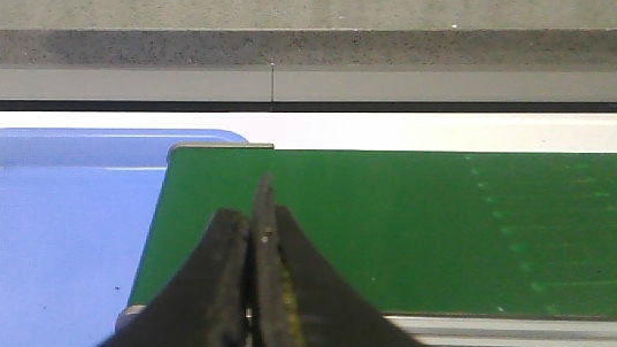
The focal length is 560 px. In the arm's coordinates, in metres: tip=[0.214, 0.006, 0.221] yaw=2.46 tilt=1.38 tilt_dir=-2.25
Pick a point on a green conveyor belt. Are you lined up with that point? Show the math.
Green conveyor belt: at (483, 233)
Going straight down, the gripper lands: below the picture
Offset right in the picture ≈ 0.141 m
Offset up in the picture ≈ 0.170 m
Picture right, in the arm's axes = (cos(yaw), sin(yaw)) = (cos(2.46), sin(2.46)) = (-0.777, 0.630)
Picture up, in the arm's axes = (-sin(yaw), cos(yaw)) = (-0.630, -0.777)
Move = offset right * picture right + offset up * picture up = 0.141 * (-0.777, 0.630) + 0.170 * (-0.630, -0.777) = (-0.217, -0.043) m
Goal = tip + move = (0.214, 0.006) + (-0.217, -0.043) = (-0.003, -0.037) m
Length of the move = sqrt((-0.217)^2 + (-0.043)^2) = 0.221 m
Lined up (within 0.02 m)? 0.221 >= 0.02, so no
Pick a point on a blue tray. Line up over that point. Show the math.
Blue tray: at (10, 254)
Going straight down, the gripper lands: below the picture
Offset right in the picture ≈ -0.170 m
Offset up in the picture ≈ 0.221 m
Picture right, in the arm's axes = (cos(yaw), sin(yaw)) = (cos(2.46), sin(2.46)) = (-0.777, 0.630)
Picture up, in the arm's axes = (-sin(yaw), cos(yaw)) = (-0.630, -0.777)
Move = offset right * picture right + offset up * picture up = -0.170 * (-0.777, 0.630) + 0.221 * (-0.630, -0.777) = (-0.007, -0.279) m
Goal = tip + move = (0.214, 0.006) + (-0.007, -0.279) = (0.207, -0.273) m
Length of the move = sqrt((-0.007)^2 + (-0.279)^2) = 0.279 m
Lined up before moving (within 0.02 m)? 0.279 >= 0.02, so no
